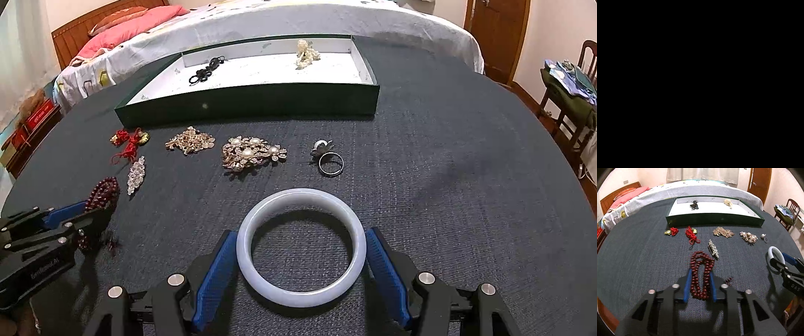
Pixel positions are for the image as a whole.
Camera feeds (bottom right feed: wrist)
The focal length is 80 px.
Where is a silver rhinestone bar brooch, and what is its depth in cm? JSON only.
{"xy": [713, 249], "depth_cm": 14.9}
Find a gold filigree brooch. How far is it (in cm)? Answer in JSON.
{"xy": [723, 232], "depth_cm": 18.9}
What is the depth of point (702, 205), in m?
0.31
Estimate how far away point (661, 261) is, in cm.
14.1
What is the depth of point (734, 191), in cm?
45.7
